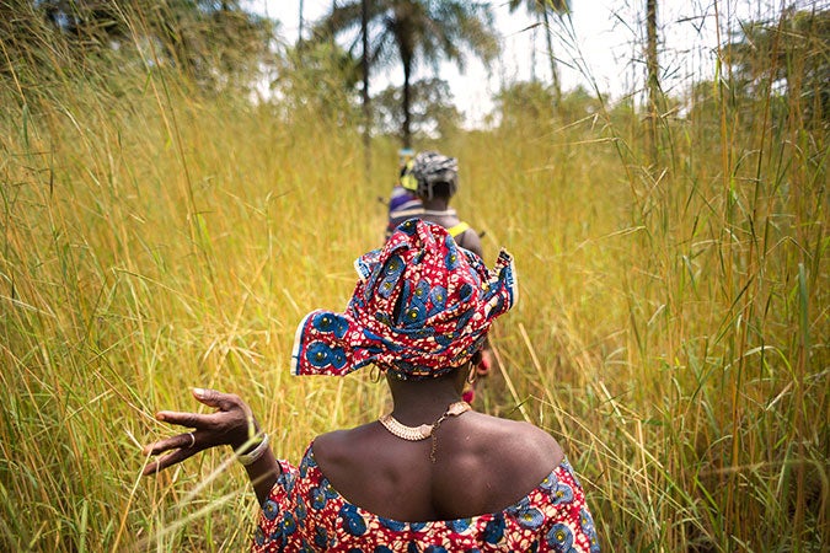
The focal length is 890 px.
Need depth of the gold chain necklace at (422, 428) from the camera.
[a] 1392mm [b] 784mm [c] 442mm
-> a
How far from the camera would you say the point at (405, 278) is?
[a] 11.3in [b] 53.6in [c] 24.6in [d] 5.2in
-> b
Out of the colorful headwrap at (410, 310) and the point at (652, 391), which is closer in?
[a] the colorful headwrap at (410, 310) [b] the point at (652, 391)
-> a
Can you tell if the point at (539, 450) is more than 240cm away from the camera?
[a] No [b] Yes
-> a
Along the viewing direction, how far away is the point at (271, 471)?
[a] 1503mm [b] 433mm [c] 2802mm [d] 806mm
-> a
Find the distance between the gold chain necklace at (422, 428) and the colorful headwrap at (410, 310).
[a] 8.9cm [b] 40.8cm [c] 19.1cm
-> c
